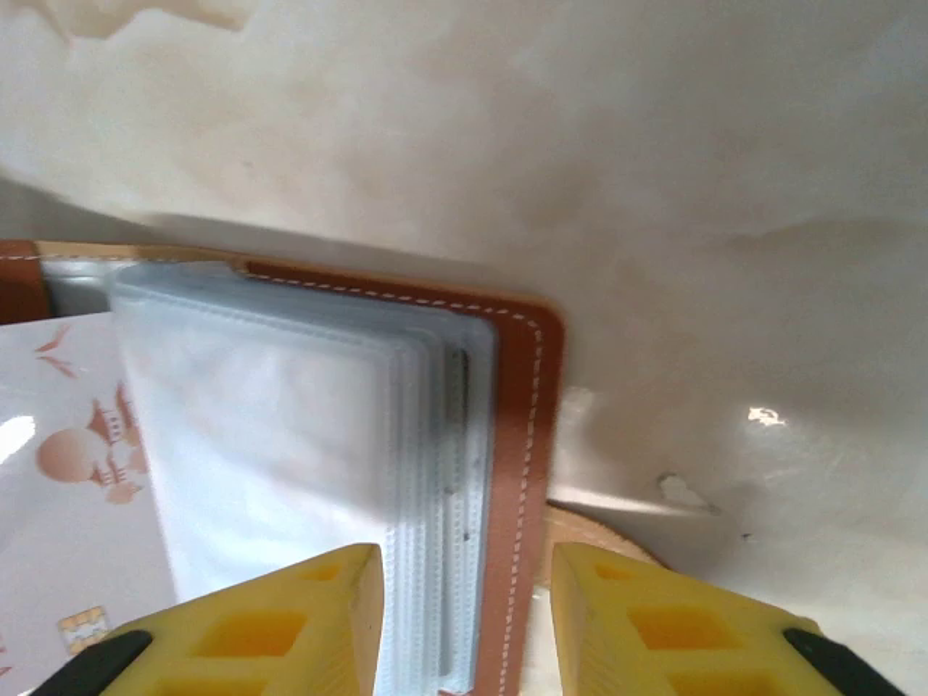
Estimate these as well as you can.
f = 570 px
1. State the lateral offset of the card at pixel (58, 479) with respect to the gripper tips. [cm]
7.9 cm left or so.
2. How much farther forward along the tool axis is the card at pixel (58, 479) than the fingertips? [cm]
I'd say 1.9 cm.
